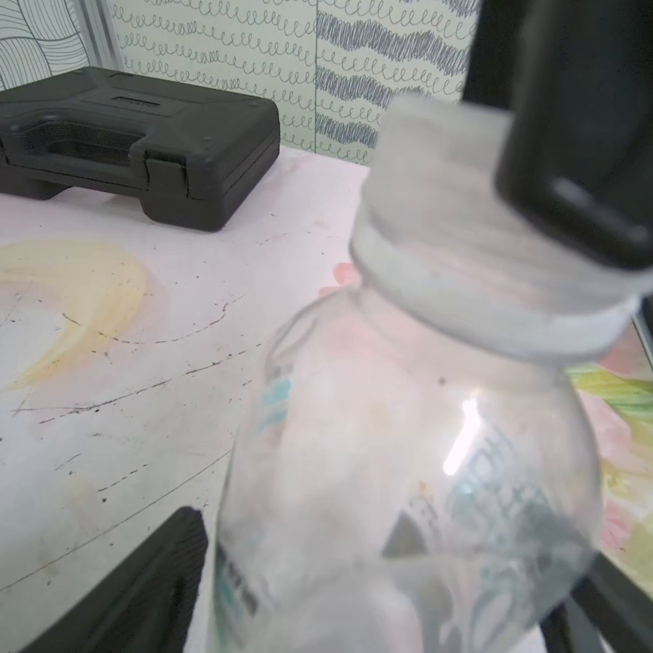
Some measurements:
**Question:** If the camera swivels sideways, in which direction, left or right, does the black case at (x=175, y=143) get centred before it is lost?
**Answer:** left

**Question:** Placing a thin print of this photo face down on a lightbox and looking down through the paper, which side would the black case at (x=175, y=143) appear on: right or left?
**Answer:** right

